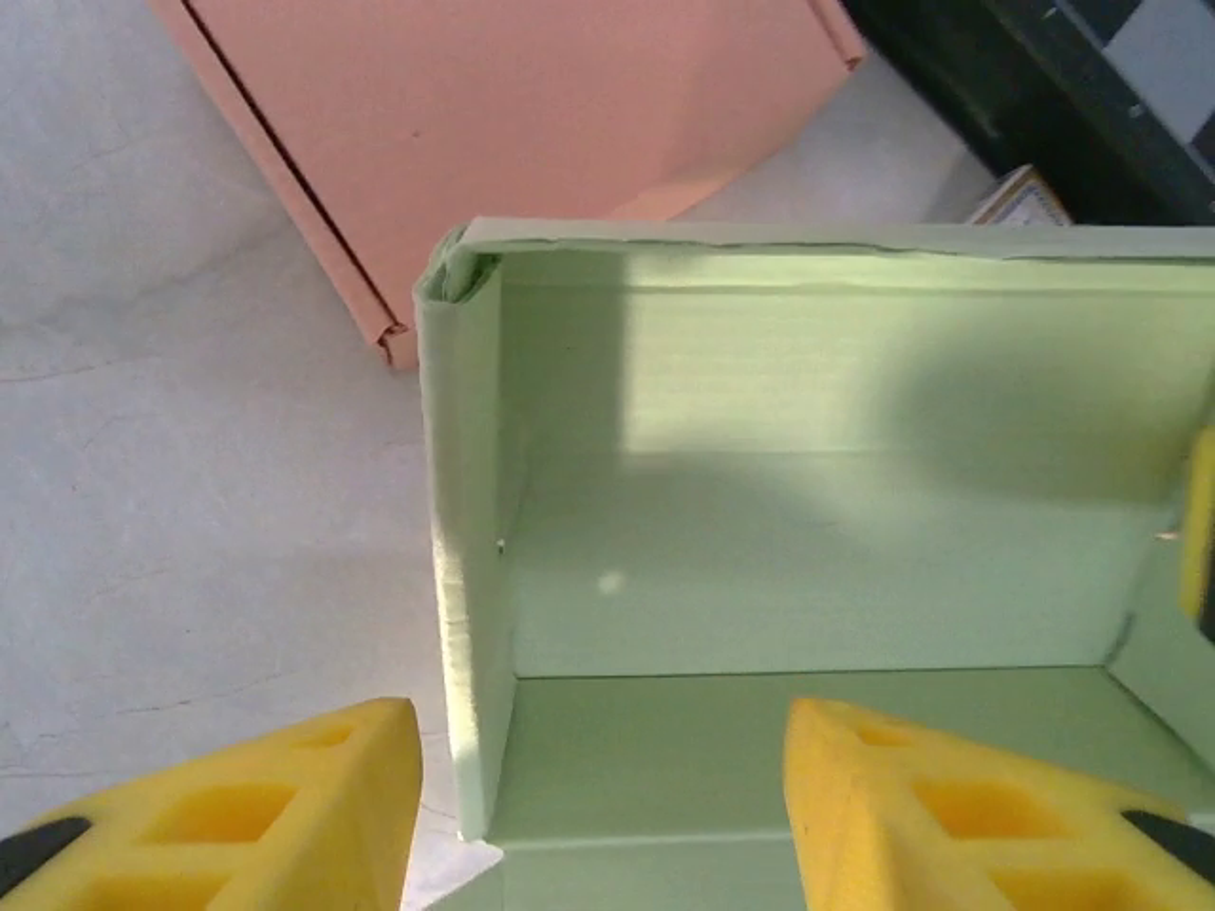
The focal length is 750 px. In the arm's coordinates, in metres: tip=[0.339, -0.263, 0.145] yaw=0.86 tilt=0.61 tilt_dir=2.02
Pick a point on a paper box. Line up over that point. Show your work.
Paper box: pixel (752, 469)
Going straight down, the gripper lands at: (520, 657)
Gap right in the picture ≈ 0.042 m
Gap up in the picture ≈ 0.037 m
Picture right, in the arm's axes = (cos(yaw), sin(yaw)) = (cos(0.86), sin(0.86)) = (0.652, 0.758)
Picture up, in the arm's axes = (-sin(yaw), cos(yaw)) = (-0.758, 0.652)
Move = gap right · picture right + gap up · picture up = 0.042 · (0.652, 0.758) + 0.037 · (-0.758, 0.652) = (-0.001, 0.056) m
New position = tip + move = (0.339, -0.263) + (-0.001, 0.056) = (0.338, -0.207) m
Length of the move = √((-0.001)² + 0.056²) = 0.056 m
Lined up before moving (within 0.02 m)? 0.056 ≥ 0.02, so no
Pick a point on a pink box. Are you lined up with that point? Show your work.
Pink box: pixel (399, 118)
Going straight down, the gripper lands at: (520, 657)
Gap right in the picture ≈ -0.026 m
Gap up in the picture ≈ 0.122 m
Picture right, in the arm's axes = (cos(yaw), sin(yaw)) = (cos(0.86), sin(0.86)) = (0.652, 0.758)
Picture up, in the arm's axes = (-sin(yaw), cos(yaw)) = (-0.758, 0.652)
Move = gap right · picture right + gap up · picture up = -0.026 · (0.652, 0.758) + 0.122 · (-0.758, 0.652) = (-0.109, 0.060) m
New position = tip + move = (0.339, -0.263) + (-0.109, 0.060) = (0.230, -0.203) m
Length of the move = √((-0.109)² + 0.060²) = 0.124 m
Lined up (within 0.02 m)? 0.124 ≥ 0.02, so no
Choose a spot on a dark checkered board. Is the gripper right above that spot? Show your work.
Dark checkered board: pixel (1158, 42)
Going straight down, the gripper lands at: (520, 657)
Gap right in the picture ≈ 0.197 m
Gap up in the picture ≈ 0.171 m
Picture right, in the arm's axes = (cos(yaw), sin(yaw)) = (cos(0.86), sin(0.86)) = (0.652, 0.758)
Picture up, in the arm's axes = (-sin(yaw), cos(yaw)) = (-0.758, 0.652)
Move = gap right · picture right + gap up · picture up = 0.197 · (0.652, 0.758) + 0.171 · (-0.758, 0.652) = (-0.001, 0.261) m
New position = tip + move = (0.339, -0.263) + (-0.001, 0.261) = (0.338, -0.002) m
Length of the move = √((-0.001)² + 0.261²) = 0.261 m
Lined up (within 0.02 m)? 0.261 ≥ 0.02, so no
